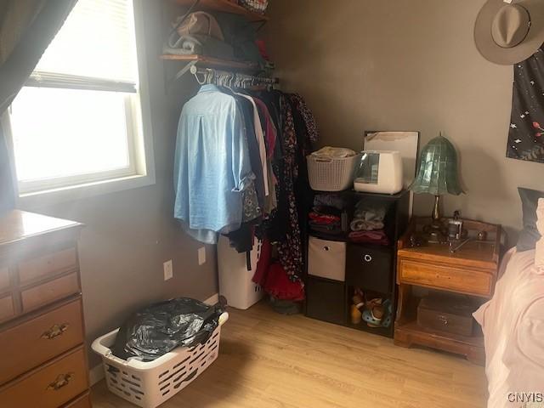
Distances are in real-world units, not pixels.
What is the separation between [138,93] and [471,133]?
1990mm

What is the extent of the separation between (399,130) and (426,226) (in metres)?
0.66

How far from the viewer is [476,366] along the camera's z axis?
2289mm

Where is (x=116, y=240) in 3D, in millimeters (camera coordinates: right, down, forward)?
(-833, 197, 2205)

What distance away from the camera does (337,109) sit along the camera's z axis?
295 centimetres

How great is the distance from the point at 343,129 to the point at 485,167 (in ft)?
3.13

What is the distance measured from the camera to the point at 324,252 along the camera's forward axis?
272 centimetres

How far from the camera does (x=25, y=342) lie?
4.39 feet

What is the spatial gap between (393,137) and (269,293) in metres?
1.39

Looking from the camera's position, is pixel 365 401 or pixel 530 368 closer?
pixel 530 368

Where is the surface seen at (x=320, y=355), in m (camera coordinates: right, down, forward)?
(0.28, 0.89, 2.42)

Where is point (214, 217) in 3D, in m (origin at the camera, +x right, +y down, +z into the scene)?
(-0.32, 0.07, 2.30)

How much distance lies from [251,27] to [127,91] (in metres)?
1.04

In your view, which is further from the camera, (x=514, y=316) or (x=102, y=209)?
(x=102, y=209)

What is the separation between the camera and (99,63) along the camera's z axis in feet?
6.91

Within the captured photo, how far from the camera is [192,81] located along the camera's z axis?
2.62 meters

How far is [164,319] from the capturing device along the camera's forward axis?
2.25 meters

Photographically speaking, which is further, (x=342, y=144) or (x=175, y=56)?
(x=342, y=144)

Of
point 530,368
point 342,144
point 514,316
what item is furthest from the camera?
point 342,144

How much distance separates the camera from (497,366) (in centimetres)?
153

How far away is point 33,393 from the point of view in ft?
4.58

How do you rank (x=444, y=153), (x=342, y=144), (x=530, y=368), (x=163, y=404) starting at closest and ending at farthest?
(x=530, y=368) < (x=163, y=404) < (x=444, y=153) < (x=342, y=144)

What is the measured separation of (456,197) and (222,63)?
1676 millimetres
